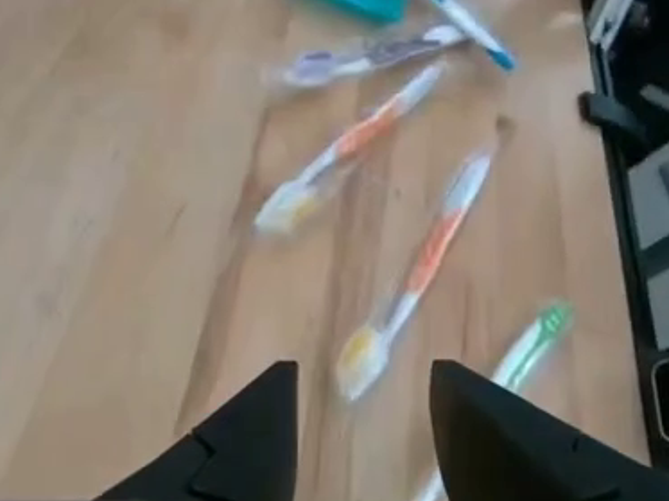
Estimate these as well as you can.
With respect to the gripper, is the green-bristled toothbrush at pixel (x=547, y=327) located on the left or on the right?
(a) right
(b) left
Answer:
(a)
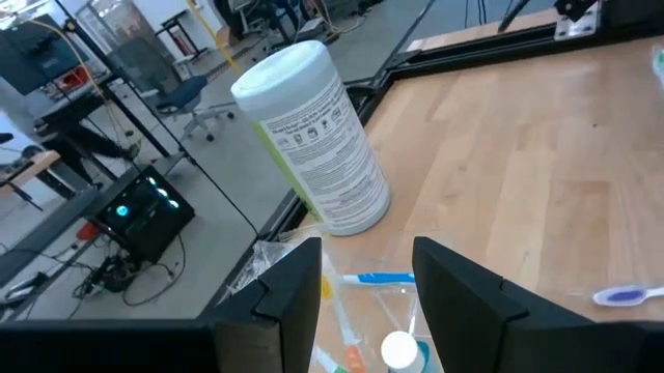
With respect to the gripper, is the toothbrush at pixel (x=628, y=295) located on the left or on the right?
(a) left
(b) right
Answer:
(b)
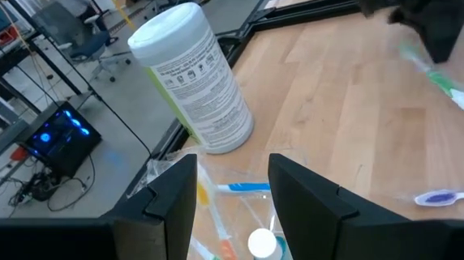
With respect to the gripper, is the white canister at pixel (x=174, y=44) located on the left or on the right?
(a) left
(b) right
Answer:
(a)
